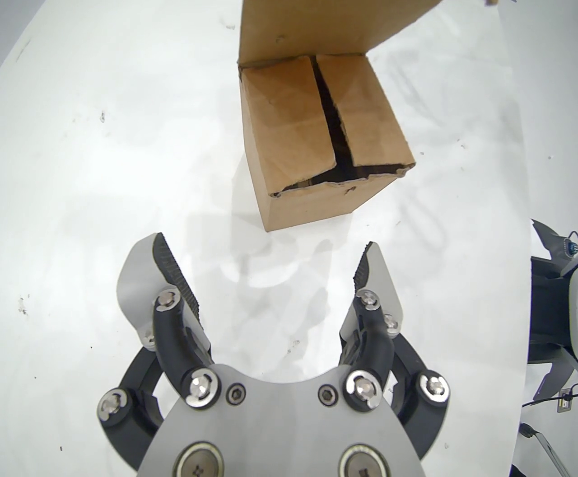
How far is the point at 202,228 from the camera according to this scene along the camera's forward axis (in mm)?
180

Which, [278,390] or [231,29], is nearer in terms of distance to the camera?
[278,390]

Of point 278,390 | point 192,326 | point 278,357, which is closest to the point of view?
point 278,390

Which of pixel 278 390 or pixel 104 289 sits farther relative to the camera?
pixel 104 289

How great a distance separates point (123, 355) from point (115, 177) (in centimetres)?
14.5

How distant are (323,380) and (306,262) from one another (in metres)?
0.127

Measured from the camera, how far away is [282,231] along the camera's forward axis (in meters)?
0.188

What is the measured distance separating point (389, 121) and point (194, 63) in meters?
0.202

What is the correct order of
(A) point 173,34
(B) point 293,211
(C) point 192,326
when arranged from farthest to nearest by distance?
1. (A) point 173,34
2. (B) point 293,211
3. (C) point 192,326

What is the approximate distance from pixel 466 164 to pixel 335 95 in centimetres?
19.5

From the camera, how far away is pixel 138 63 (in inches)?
7.79

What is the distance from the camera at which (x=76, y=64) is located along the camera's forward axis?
19.1 cm

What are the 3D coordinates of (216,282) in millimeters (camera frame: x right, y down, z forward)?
(-53, 31, 175)

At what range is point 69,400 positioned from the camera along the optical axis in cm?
14.8

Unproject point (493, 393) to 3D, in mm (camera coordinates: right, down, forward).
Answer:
(202, 142, 185)

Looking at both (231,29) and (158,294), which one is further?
(231,29)

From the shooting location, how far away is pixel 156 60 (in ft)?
0.657

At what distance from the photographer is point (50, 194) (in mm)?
170

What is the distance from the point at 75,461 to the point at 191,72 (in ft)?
1.145

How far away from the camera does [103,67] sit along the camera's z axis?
0.634 ft

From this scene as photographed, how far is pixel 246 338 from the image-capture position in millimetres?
171

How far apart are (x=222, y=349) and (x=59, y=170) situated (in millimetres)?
207

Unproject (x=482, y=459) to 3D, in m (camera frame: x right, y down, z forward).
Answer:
(0.192, 0.204, 0.173)
